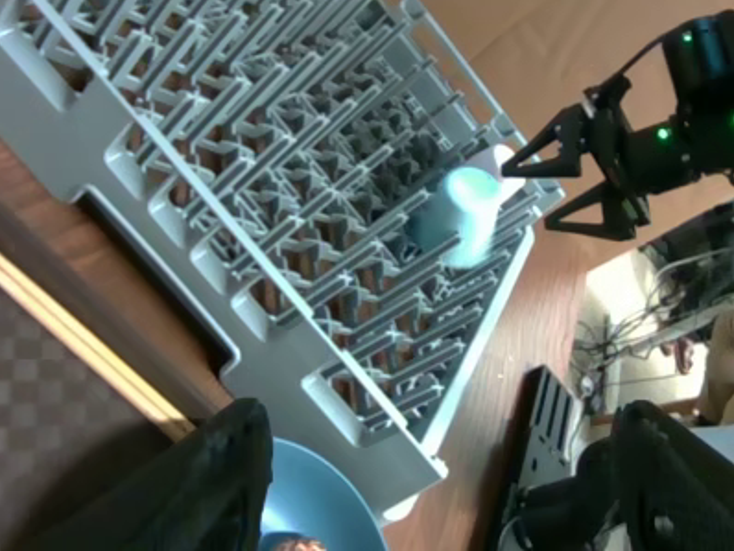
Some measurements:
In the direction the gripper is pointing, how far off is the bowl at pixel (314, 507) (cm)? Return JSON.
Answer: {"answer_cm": 19.6}
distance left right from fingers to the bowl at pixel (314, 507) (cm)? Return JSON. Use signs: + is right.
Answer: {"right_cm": -8.6}
